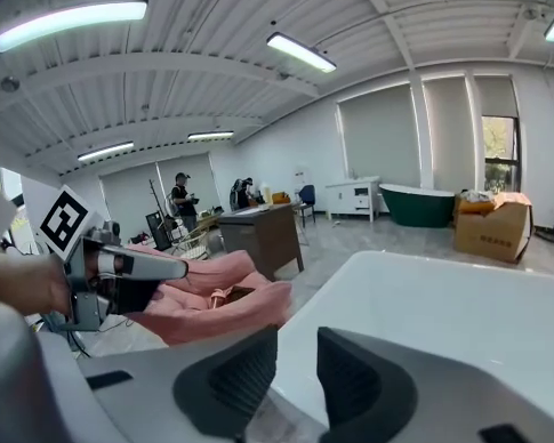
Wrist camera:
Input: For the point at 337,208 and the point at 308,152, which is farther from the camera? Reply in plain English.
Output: As for the point at 337,208 and the point at 308,152, the farther away is the point at 308,152.
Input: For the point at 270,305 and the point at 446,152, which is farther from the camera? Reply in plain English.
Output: As for the point at 270,305 and the point at 446,152, the farther away is the point at 446,152.
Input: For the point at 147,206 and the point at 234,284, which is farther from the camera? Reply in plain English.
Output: As for the point at 147,206 and the point at 234,284, the farther away is the point at 147,206.
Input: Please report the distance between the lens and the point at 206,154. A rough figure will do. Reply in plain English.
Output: The depth of the point at 206,154 is 538 centimetres.
